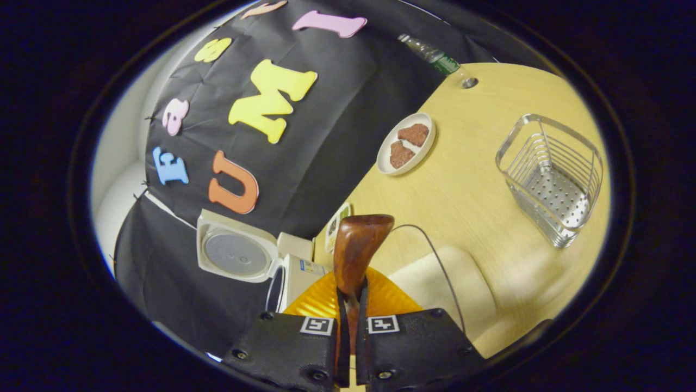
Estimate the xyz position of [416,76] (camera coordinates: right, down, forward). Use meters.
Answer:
(0.249, -0.521, 0.468)

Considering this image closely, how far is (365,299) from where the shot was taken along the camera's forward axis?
0.296 feet

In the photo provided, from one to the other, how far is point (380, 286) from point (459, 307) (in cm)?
13.6

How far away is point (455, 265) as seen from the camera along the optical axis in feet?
0.587

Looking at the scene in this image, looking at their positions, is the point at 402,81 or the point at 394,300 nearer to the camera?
the point at 394,300

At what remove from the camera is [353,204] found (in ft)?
1.933

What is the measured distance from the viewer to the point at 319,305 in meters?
0.084

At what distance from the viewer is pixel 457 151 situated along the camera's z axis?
274 mm

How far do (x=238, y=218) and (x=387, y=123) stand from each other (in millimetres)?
808

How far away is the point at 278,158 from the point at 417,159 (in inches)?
21.28

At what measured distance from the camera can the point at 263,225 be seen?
74.5cm

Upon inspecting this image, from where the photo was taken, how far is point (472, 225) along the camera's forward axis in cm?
19.3

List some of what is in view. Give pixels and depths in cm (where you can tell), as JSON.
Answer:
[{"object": "wooden spoon", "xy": [356, 256], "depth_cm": 9.4}, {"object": "small plate", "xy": [406, 144], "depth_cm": 43.1}, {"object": "bottle", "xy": [432, 54]}, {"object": "empty wire chopstick holder", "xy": [552, 179]}]

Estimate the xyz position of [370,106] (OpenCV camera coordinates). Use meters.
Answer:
(0.073, -0.379, 0.558)

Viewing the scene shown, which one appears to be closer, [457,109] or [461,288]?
[461,288]

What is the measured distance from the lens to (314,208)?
2.451 ft

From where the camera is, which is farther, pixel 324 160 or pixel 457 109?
pixel 324 160

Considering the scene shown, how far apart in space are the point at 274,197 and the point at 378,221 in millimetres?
703
